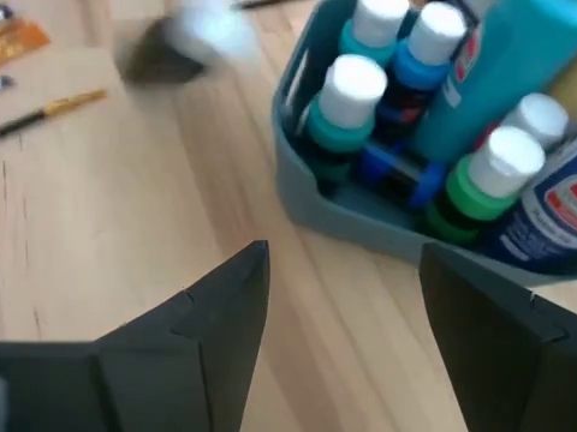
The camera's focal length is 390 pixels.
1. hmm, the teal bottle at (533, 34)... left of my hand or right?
right
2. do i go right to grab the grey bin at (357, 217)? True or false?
true
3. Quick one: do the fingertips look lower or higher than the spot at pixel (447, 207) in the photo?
lower
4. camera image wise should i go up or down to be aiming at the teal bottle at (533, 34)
up
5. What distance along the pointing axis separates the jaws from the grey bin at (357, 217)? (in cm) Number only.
9.2
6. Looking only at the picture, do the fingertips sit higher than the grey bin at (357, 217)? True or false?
false
